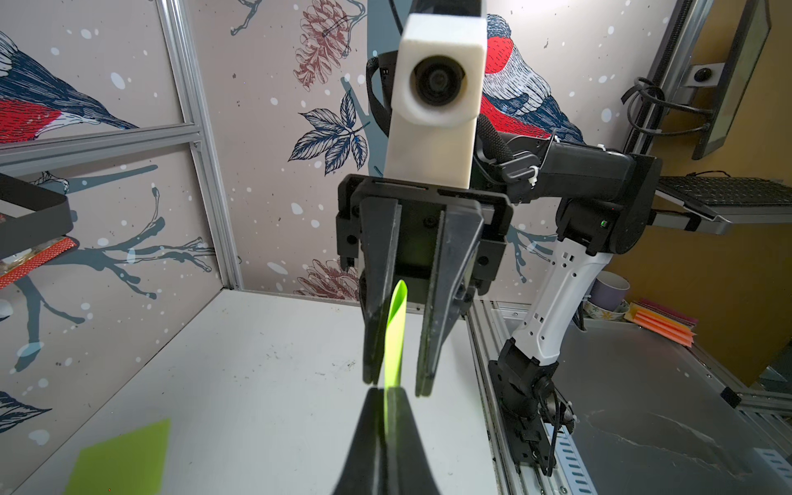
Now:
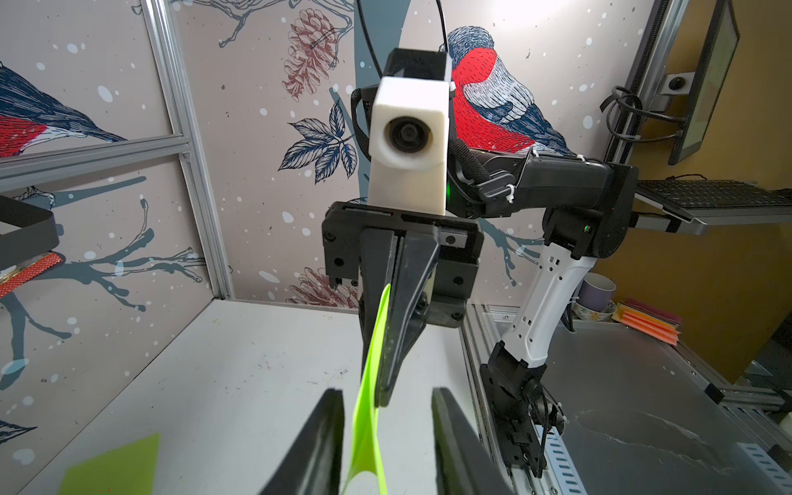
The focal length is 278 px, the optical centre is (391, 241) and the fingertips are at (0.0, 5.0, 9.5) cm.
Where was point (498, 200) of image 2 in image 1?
[521, 182]
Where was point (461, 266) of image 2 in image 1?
[487, 244]
